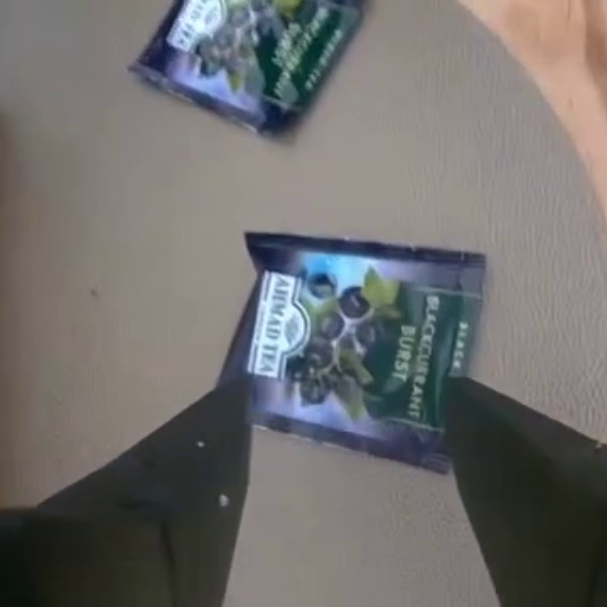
Operator: Determine if the end effector, advanced 10 centimetres along its pointing direction, would still be short of the dark navy square tea sachet.
(A) Yes (B) No
Robot: B
